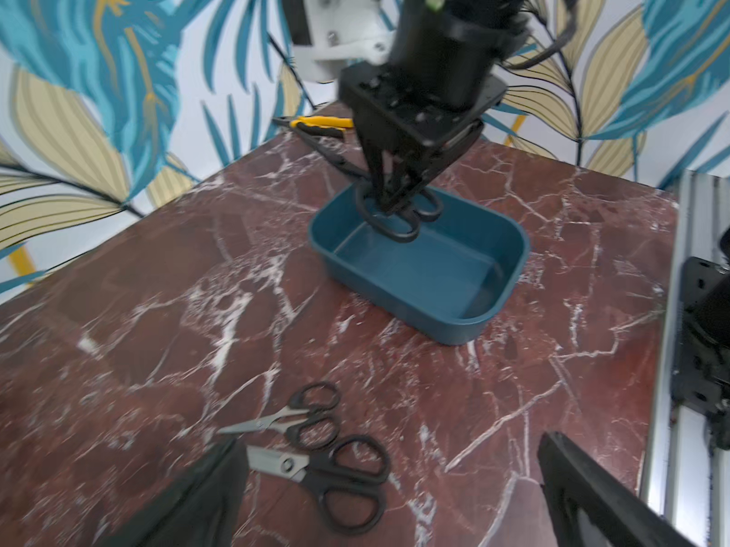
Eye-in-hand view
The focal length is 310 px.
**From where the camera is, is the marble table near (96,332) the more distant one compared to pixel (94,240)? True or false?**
False

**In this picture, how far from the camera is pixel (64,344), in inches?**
It's 15.5 inches away.

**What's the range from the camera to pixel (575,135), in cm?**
It's 53.9 centimeters away.

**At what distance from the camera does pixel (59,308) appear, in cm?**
About 43.0 centimeters.

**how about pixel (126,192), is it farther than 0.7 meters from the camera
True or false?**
False

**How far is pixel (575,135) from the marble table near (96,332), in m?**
Just about 0.792 meters.

